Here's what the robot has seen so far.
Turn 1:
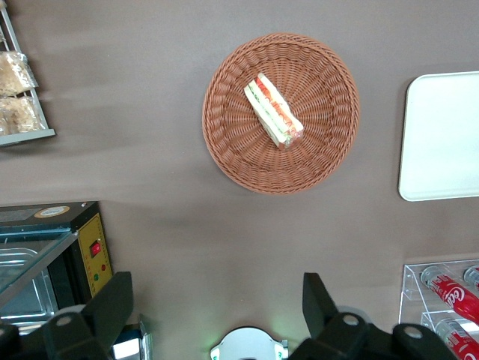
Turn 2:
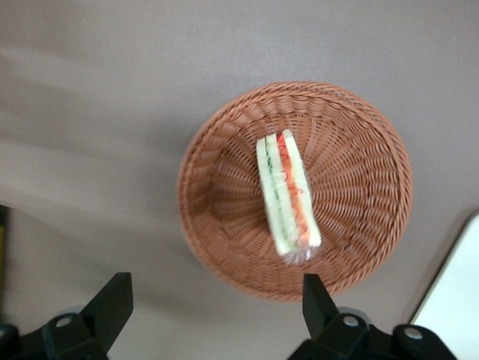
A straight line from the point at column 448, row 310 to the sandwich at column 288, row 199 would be 36.2 centimetres long.
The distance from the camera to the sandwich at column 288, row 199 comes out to 31.8 centimetres.
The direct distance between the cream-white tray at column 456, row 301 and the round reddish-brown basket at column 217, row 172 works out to 42.4 centimetres.
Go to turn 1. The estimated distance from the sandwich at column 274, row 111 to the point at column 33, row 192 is 53.6 centimetres.
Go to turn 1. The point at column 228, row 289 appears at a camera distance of 70.1 centimetres.
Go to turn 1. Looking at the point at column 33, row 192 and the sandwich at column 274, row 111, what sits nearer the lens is the sandwich at column 274, row 111.
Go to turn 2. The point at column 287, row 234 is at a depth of 30.1 centimetres.
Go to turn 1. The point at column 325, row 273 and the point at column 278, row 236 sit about 15.4 centimetres from each other.
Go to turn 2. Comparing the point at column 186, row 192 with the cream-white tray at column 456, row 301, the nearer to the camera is the point at column 186, row 192.
